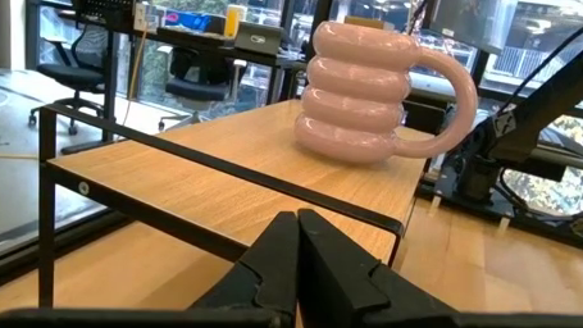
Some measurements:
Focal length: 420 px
(1) Would a 3 inches slot accommodate the purple mug at 358,96 widthwise? True or false?
Solution: False
(2) So how far away from us is the purple mug at 358,96 in this picture?
Solution: 12.1 inches
